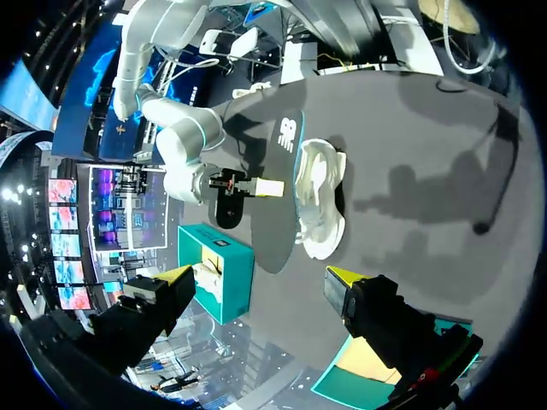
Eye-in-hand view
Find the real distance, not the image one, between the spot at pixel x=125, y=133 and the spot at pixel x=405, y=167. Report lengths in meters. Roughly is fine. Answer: approx 2.7m
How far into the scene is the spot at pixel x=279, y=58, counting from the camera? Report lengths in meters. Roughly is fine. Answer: About 1.5m.
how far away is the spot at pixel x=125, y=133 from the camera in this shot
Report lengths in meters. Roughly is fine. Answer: Around 1.7m.
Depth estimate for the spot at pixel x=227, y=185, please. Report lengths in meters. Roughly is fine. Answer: I'd estimate 0.3m.
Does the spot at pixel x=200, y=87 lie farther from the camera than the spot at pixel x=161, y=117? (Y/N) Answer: Y
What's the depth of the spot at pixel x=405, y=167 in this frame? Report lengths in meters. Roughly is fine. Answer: Approximately 0.3m.
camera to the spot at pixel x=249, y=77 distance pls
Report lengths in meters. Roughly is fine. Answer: The depth is 1.7m.
